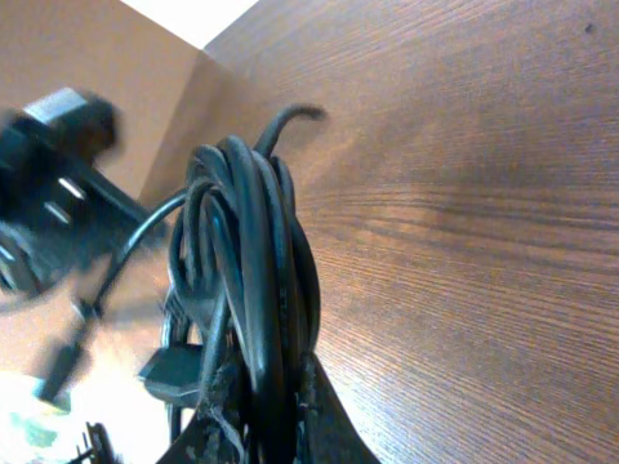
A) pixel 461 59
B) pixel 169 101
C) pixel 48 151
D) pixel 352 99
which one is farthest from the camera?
pixel 169 101

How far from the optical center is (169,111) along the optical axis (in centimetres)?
93.7

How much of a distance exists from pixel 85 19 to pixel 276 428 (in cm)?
100.3

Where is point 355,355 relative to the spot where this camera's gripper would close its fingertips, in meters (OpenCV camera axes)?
(0.036, 0.042, 0.170)

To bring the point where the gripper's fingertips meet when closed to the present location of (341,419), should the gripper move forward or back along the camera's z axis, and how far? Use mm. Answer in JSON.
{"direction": "back", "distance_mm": 28}

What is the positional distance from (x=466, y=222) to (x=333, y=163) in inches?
5.96

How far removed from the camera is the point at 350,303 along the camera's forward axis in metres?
0.284

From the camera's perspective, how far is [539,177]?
0.707ft

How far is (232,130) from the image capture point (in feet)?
1.953

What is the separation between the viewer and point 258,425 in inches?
3.13

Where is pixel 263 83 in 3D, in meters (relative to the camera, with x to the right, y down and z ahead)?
(-0.063, -0.204, 0.568)

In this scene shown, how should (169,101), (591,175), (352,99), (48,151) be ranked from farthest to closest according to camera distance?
1. (169,101)
2. (352,99)
3. (48,151)
4. (591,175)

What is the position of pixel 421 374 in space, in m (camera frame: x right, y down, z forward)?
(0.058, 0.075, 0.225)

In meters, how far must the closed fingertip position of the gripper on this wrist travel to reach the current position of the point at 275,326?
0.018

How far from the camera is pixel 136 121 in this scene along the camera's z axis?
2.942 feet

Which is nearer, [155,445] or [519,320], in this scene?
[519,320]

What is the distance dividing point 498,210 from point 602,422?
0.341ft

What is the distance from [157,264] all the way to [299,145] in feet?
1.105

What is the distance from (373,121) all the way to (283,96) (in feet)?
0.637

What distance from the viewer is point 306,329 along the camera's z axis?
0.314 ft

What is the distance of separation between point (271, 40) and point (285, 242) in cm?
59.1

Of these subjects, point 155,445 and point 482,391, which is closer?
point 482,391

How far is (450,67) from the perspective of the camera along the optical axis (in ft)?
0.969

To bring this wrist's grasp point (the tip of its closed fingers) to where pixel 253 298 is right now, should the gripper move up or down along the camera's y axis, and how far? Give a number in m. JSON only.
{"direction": "up", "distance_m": 0.021}

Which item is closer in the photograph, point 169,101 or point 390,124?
point 390,124

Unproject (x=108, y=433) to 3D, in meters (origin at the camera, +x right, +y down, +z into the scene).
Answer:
(-0.266, 0.268, 0.532)

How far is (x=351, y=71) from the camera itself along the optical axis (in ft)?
1.302
